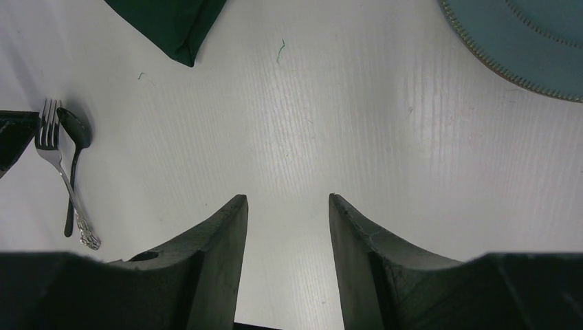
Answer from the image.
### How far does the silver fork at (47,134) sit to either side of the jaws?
Roughly 25.1 cm to the left for the silver fork at (47,134).

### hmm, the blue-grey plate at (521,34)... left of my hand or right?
It's right for the blue-grey plate at (521,34).

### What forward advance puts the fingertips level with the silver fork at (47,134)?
13.8 cm.

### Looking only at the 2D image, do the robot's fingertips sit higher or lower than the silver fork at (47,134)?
The robot's fingertips are lower in the 2D image.

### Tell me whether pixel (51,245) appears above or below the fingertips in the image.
Pixel (51,245) appears below the fingertips in the image.

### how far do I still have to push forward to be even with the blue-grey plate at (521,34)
8.0 cm or so.

